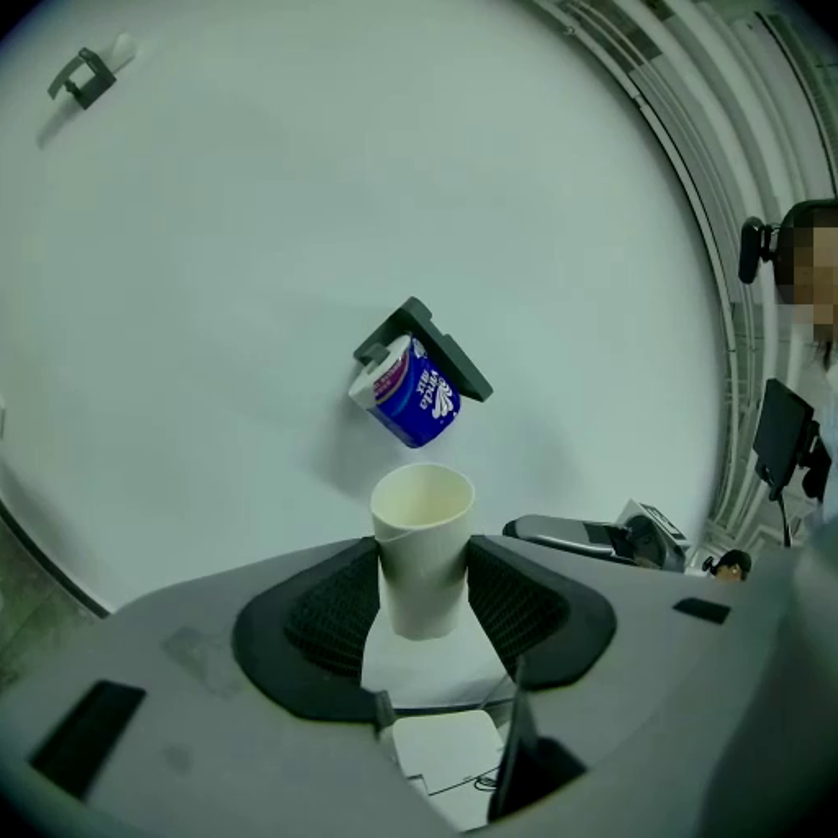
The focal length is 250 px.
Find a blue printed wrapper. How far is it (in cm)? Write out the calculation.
Position in the image: (416, 403)
Endpoints: (388, 426), (440, 371)
Size in pixels = √((440 - 388)² + (426 - 371)²) = 76 px
True size ≈ 8.5 cm
Distance = focal length × true size / size in pixels = 250 × 8.5 / 76 = 28.0 cm
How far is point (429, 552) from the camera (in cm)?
9.7
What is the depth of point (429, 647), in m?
0.514
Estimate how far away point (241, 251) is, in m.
0.267
